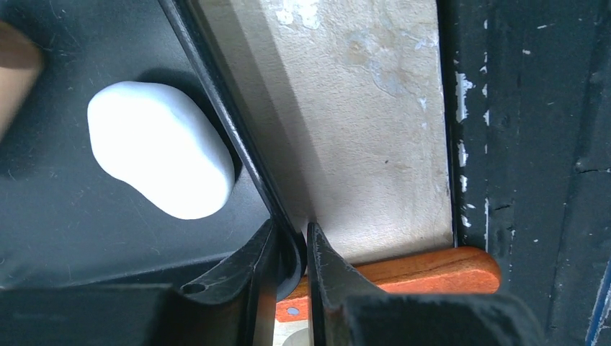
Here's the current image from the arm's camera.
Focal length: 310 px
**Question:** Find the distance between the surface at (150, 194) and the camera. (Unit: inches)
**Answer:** 5.0 in

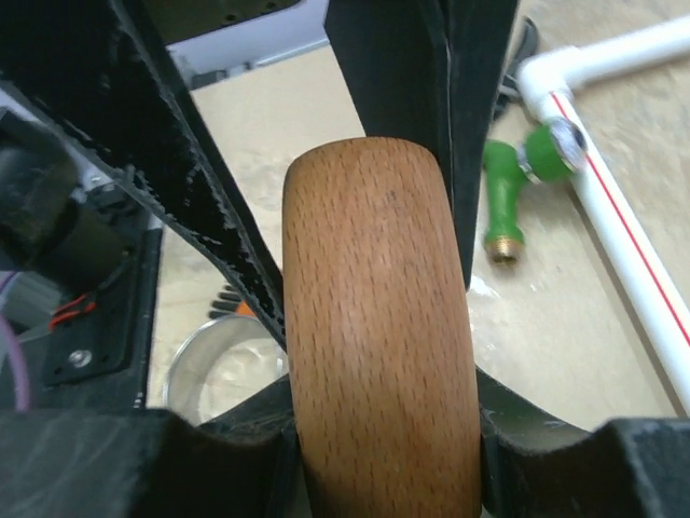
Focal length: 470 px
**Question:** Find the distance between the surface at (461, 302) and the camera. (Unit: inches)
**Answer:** 2.9 in

